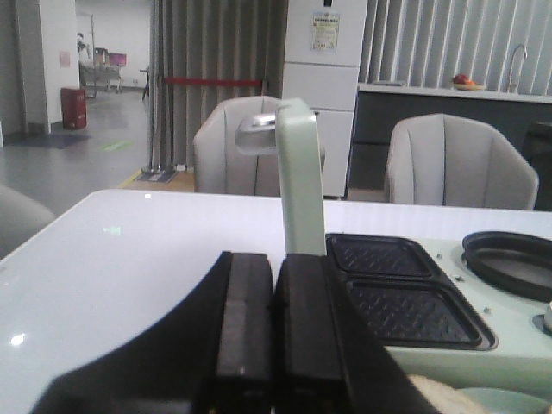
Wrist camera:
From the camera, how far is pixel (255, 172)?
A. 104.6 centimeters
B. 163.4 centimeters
B
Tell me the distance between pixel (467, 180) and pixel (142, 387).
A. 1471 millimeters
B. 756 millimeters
A
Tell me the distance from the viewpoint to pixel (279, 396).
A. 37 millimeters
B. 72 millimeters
B
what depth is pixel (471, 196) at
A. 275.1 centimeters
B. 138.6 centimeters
B
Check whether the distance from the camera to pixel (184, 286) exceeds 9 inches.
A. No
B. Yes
B
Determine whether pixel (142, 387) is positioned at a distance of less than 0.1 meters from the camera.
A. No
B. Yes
B
